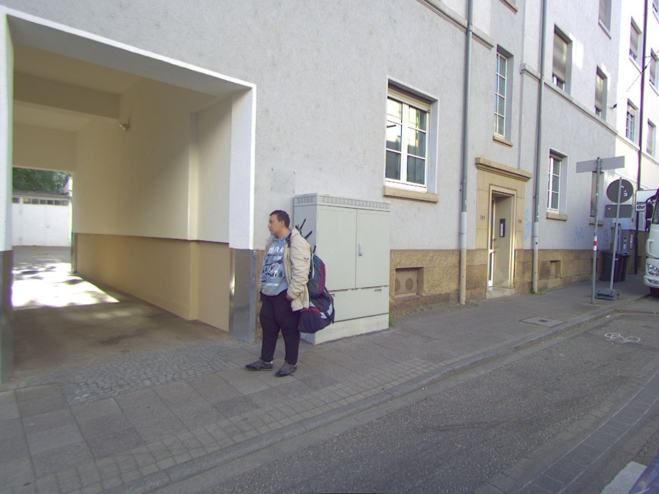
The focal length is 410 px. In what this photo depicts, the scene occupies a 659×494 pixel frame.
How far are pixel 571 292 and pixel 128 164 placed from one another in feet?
35.8

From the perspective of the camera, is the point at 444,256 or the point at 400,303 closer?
the point at 400,303

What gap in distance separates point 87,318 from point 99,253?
515 cm

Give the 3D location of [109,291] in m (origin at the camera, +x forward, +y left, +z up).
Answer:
(8.81, 4.58, -0.90)

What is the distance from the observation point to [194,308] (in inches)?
255

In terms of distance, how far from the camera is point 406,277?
735 cm

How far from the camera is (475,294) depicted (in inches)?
340

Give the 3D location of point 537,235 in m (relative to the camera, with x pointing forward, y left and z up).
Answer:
(10.41, -5.45, 0.30)

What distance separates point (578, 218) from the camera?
12.6 meters

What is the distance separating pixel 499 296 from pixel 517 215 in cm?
206

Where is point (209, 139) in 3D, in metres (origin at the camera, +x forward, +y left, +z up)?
(6.04, 1.74, 1.50)

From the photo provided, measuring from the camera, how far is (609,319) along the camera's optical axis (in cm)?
750

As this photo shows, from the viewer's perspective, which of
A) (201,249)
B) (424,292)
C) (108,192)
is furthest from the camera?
(108,192)

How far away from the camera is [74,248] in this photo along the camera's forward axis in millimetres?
13098

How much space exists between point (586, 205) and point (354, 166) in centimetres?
1060

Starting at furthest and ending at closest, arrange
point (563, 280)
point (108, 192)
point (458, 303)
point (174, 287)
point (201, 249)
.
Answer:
point (563, 280)
point (108, 192)
point (458, 303)
point (174, 287)
point (201, 249)

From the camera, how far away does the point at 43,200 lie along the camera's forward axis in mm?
25014

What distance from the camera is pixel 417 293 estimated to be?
7454 millimetres

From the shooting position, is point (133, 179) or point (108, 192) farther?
point (108, 192)

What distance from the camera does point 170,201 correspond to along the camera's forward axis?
6.89m

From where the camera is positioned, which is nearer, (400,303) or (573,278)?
(400,303)

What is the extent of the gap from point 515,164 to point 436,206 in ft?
11.6

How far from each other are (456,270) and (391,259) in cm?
199
